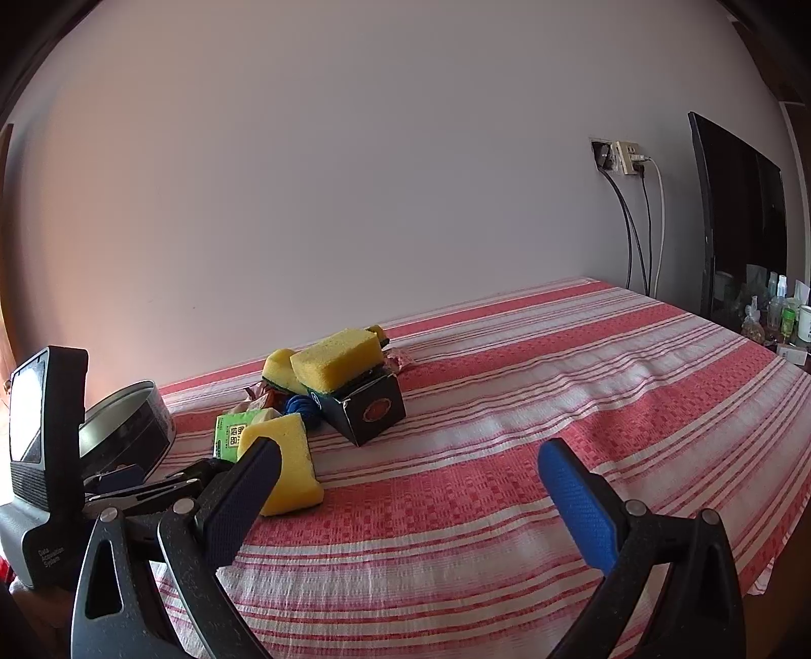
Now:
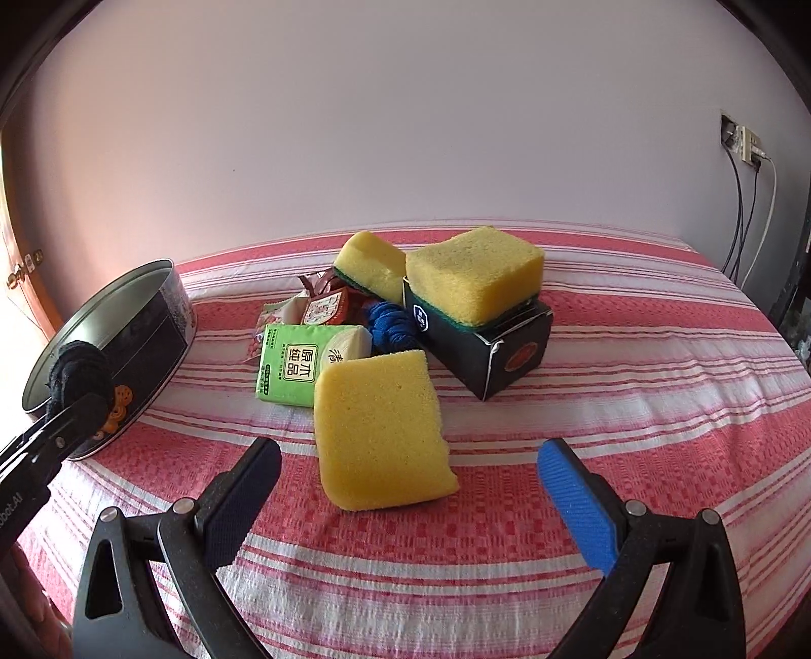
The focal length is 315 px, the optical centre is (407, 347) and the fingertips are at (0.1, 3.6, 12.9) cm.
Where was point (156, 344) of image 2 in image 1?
[146, 438]
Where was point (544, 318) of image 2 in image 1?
[387, 379]
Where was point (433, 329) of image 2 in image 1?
[322, 405]
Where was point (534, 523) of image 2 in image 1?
[385, 515]
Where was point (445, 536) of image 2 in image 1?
[323, 528]
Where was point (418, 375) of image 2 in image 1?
[296, 426]
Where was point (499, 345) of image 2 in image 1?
[347, 402]
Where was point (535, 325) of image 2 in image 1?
[380, 385]
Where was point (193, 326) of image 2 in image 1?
[173, 430]
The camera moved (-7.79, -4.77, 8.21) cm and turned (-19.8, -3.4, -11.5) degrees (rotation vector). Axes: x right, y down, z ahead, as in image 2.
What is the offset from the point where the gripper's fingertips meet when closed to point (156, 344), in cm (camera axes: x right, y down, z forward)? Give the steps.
Same point in image 1: (146, 438)
Lens distortion: too large to triangulate
Depth ≈ 20.4 cm
Right of the camera ≈ -21.4 cm
Down from the camera ≈ -0.3 cm
Offset = (right, down, depth) - fingertips = (-21.4, -0.3, 20.4) - (0.1, 3.6, 12.9) = (-21.5, -3.9, 7.5) cm
Between the fingers? no
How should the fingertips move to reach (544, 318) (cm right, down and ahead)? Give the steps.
Same point in image 1: (387, 379)
Lens distortion: too large to triangulate
Depth ≈ 16.9 cm
Right of the camera ≈ 7.9 cm
Down from the camera ≈ -1.7 cm
Offset = (right, down, depth) - fingertips = (7.9, -1.7, 16.9) - (0.1, 3.6, 12.9) = (7.8, -5.3, 4.0) cm
Between the fingers? no
